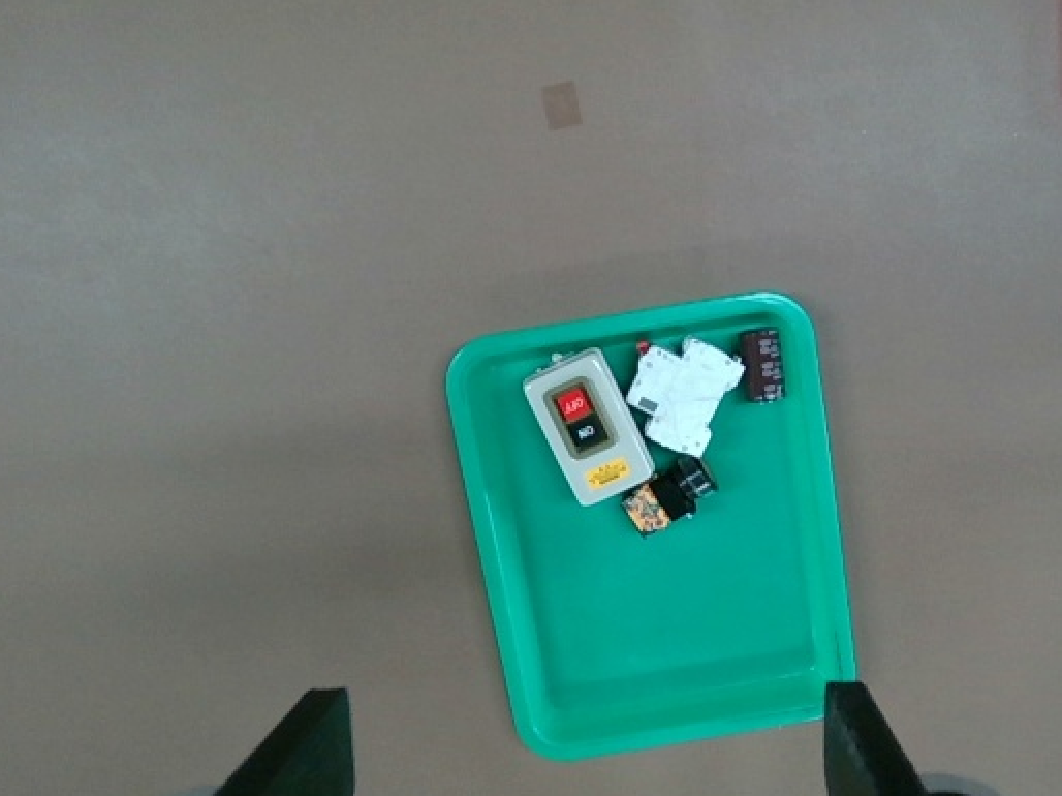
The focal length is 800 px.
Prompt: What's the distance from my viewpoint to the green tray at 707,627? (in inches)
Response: 24.7

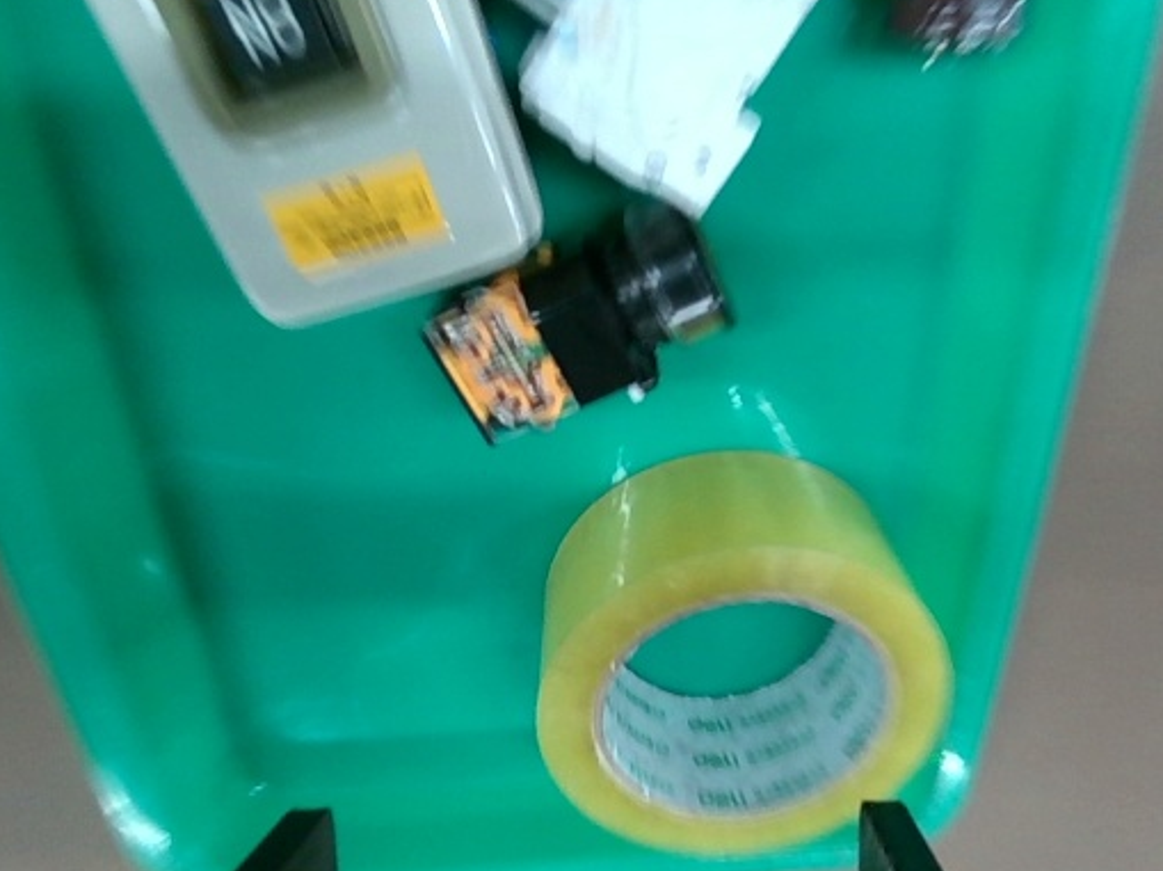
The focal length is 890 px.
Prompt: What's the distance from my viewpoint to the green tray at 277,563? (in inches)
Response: 10.0

